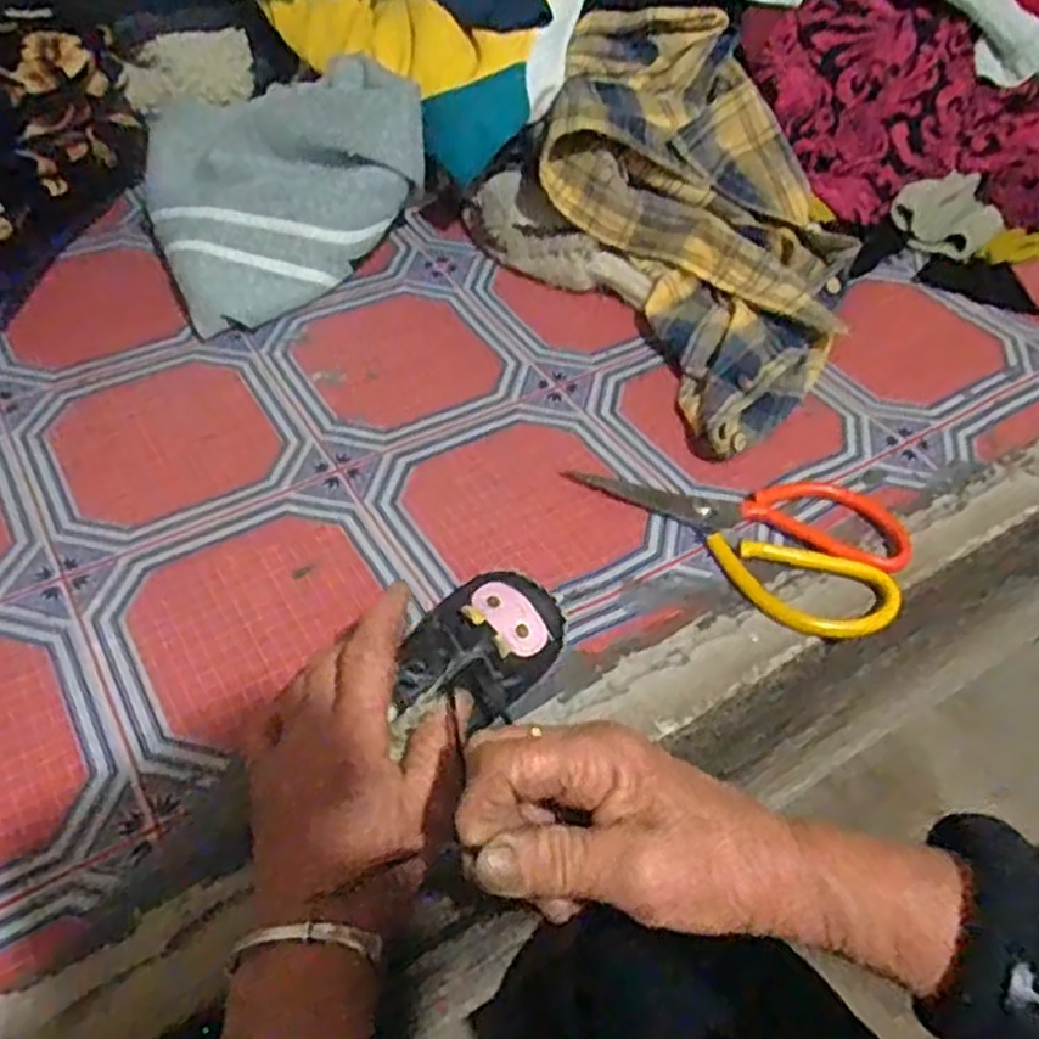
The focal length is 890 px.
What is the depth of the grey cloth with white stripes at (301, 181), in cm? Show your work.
Endpoints: (152, 233), (425, 159)
Physical size ≈ 22.0 cm
Apparent size = sqrt((425 - 152)^2 + (233 - 159)^2) = 283 px
Distance from the camera = focal length * physical size / apparent size = 890 * 22.0 / 283 = 69.2 cm
